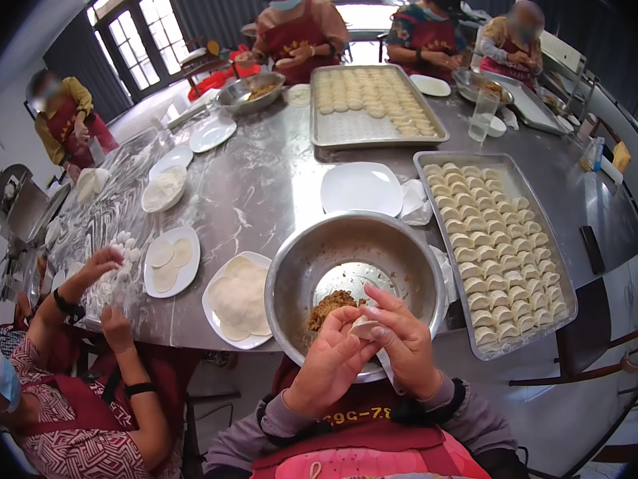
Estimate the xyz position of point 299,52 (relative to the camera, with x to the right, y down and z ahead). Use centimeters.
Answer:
(-8.2, -74.4, 75.9)

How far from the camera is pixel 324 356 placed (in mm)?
234

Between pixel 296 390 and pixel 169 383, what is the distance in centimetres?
43.0

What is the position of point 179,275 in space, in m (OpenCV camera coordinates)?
(-0.319, 0.080, 0.489)

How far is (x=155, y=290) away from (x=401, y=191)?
61.5cm

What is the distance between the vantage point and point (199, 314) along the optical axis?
1.479ft

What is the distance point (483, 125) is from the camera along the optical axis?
1.870ft

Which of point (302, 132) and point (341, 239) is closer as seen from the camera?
point (341, 239)

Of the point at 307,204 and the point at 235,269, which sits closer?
the point at 235,269

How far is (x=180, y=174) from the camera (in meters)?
0.59

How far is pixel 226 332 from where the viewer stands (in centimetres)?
41.2

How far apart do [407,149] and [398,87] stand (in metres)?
0.35

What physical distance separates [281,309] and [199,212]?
1.221 feet

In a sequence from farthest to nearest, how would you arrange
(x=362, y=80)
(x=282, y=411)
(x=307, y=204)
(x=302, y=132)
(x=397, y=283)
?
(x=362, y=80) > (x=302, y=132) > (x=307, y=204) > (x=397, y=283) > (x=282, y=411)

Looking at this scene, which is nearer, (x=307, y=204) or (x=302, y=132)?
(x=307, y=204)

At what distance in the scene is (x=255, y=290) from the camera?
0.45 m

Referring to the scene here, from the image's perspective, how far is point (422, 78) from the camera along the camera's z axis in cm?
73.1

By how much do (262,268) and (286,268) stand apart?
3.41 inches

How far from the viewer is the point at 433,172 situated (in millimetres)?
530

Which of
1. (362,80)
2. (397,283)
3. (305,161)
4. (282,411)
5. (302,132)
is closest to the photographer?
(282,411)

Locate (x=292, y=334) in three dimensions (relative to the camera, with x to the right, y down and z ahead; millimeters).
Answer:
(-42, 151, 365)

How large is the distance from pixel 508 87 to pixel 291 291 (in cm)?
133.9

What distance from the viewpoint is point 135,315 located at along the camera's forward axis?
0.46 metres
